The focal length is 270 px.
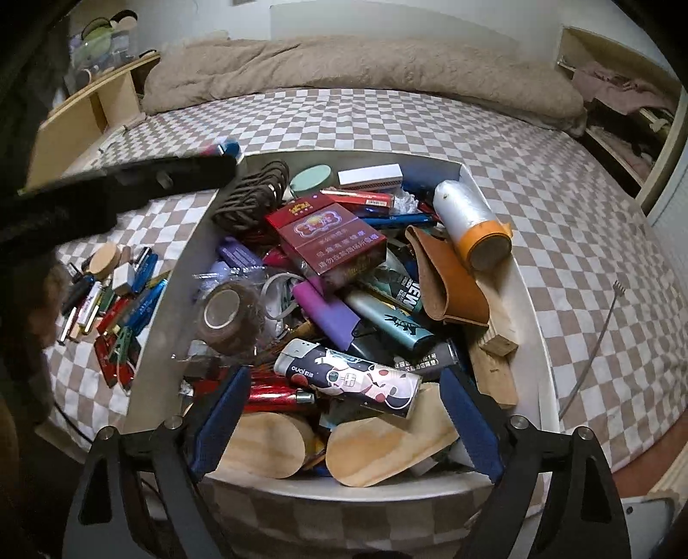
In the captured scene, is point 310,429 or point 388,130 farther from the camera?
point 388,130

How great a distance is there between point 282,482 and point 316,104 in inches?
33.84

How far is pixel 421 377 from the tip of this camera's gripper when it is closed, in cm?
3.9

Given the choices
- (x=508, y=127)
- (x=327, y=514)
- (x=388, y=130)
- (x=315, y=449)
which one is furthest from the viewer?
(x=508, y=127)

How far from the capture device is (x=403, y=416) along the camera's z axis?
12.3 centimetres

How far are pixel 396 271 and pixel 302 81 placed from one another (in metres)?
0.946

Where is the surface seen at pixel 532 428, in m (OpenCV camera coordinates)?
(0.062, 0.044, 0.064)

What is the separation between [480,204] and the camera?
0.196 meters

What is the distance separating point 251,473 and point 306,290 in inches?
5.02

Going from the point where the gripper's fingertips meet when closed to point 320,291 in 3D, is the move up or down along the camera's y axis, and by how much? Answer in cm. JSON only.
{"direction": "up", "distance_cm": 4.0}

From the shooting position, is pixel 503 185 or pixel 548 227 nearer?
pixel 548 227

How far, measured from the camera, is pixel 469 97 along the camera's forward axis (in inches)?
27.02

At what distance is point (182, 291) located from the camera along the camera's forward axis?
180mm

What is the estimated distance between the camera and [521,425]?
2.61 inches

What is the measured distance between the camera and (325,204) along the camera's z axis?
0.681ft

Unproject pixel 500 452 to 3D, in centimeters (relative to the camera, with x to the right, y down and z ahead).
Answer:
(4.6, 4.7, 5.9)

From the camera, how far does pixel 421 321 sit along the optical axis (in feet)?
0.583

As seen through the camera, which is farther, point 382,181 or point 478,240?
point 382,181

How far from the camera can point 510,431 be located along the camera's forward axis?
65mm

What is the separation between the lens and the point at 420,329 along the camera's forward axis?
0.155 m

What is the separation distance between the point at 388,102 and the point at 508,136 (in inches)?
15.23

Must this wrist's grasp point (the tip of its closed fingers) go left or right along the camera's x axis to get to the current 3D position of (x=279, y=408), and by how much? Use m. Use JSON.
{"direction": "left", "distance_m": 0.040}

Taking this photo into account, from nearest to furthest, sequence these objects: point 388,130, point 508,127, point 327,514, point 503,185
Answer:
point 327,514
point 503,185
point 388,130
point 508,127

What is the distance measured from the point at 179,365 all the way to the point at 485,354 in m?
0.226

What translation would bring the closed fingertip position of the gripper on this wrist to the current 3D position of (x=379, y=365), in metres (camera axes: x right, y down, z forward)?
(0.016, 0.001, 0.010)

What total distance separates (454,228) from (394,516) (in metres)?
0.248

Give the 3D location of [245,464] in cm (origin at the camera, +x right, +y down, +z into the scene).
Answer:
(-6.2, 10.2, 13.0)
